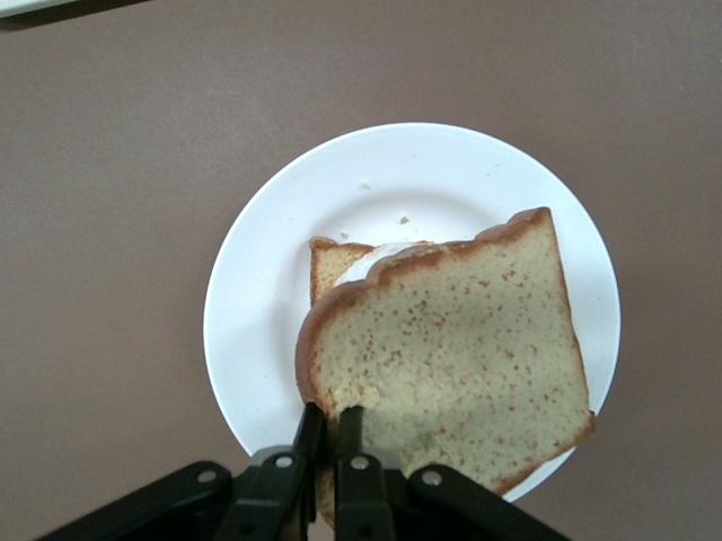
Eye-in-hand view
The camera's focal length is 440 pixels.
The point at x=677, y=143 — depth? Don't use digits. Twenty-six centimetres.
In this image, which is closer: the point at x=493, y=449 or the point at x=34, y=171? The point at x=493, y=449.
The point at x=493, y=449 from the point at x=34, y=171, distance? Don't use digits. Twenty-nine centimetres.
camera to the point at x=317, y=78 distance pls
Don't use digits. Twenty-five centimetres.
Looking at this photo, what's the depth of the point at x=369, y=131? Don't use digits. Twenty-two centimetres.
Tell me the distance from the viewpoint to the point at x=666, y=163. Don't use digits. Twenty-six centimetres.
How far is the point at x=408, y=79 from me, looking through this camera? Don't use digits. Twenty-five centimetres.
